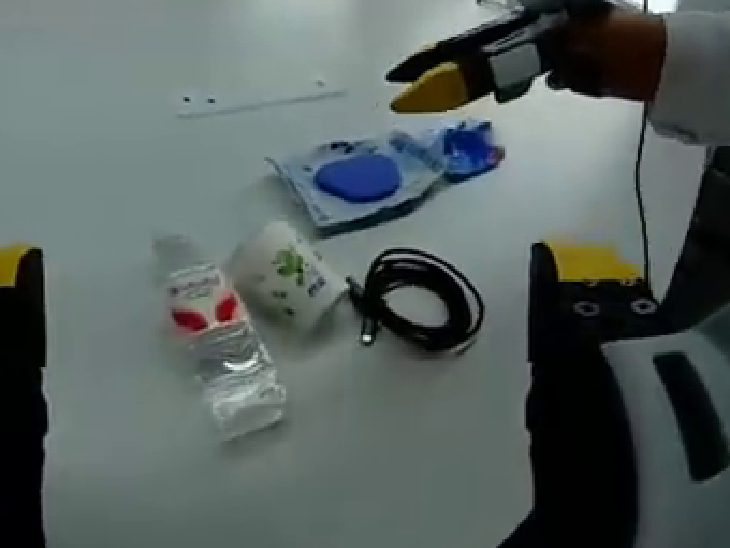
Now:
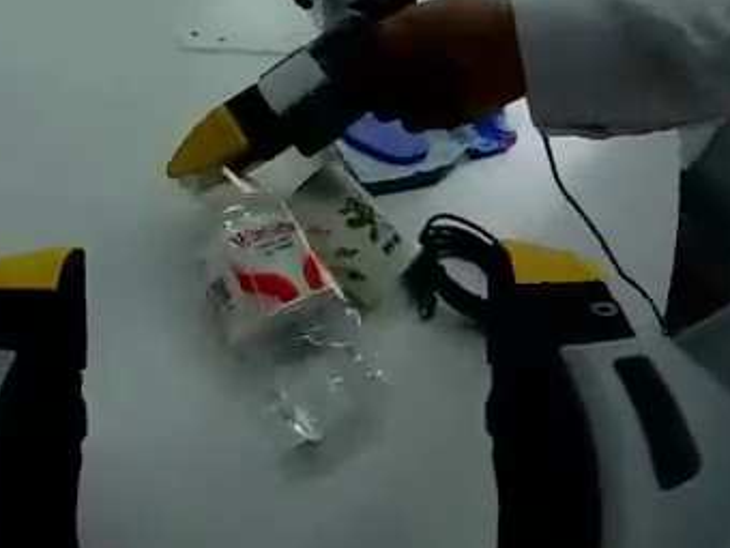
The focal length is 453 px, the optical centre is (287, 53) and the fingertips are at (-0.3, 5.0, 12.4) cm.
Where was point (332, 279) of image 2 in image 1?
[248, 316]
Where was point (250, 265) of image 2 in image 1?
[190, 309]
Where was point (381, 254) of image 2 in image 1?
[306, 296]
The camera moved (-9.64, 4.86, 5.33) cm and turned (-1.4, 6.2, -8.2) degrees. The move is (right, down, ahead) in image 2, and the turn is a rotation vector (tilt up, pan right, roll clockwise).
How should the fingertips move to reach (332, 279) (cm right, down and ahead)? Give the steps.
Same point in image 1: (248, 316)
Lens distortion: too large to triangulate
Depth ~ 19.9 cm
Right of the camera ~ 2.2 cm
Down from the camera ~ 10.9 cm
Offset = (right, down, depth) - fingertips = (2.2, 10.9, 19.9) - (-0.3, 5.0, 12.4) = (2.5, 5.9, 7.5) cm
Between the fingers? no
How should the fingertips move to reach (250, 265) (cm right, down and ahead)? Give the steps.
Same point in image 1: (190, 309)
Lens distortion: too large to triangulate
Depth ~ 19.7 cm
Right of the camera ~ -1.8 cm
Down from the camera ~ 10.0 cm
Offset = (right, down, depth) - fingertips = (-1.8, 10.0, 19.7) - (-0.3, 5.0, 12.4) = (-1.5, 5.0, 7.3) cm
Between the fingers? no
